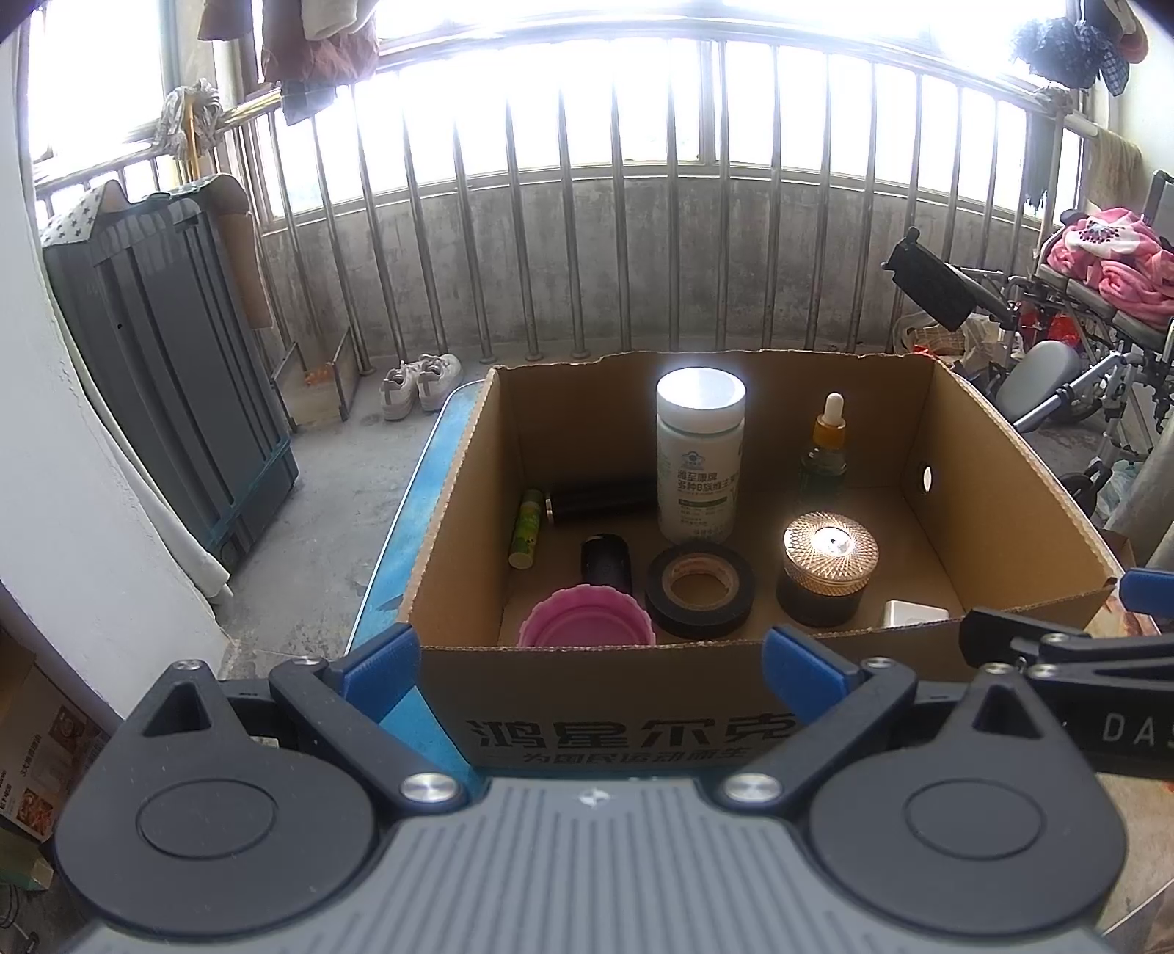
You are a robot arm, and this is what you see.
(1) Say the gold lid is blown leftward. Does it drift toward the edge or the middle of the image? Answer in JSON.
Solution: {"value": "the middle"}
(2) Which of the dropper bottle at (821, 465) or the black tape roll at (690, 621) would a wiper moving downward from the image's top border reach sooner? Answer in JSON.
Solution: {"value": "the dropper bottle"}
